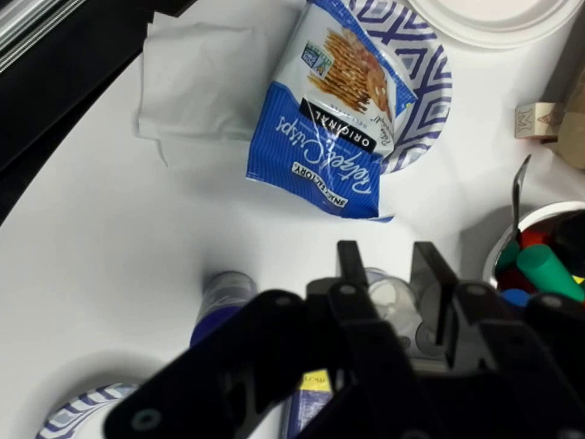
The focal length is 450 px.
Looking at pixel column 242, row 89 and pixel column 247, row 406, the camera sits closer to pixel column 247, row 406.
The range from the camera to pixel column 37, row 138 is 37 centimetres.
In camera coordinates, pixel column 33, row 396 has a depth of 38 centimetres.
The depth at pixel column 270, row 60 is 38 centimetres.
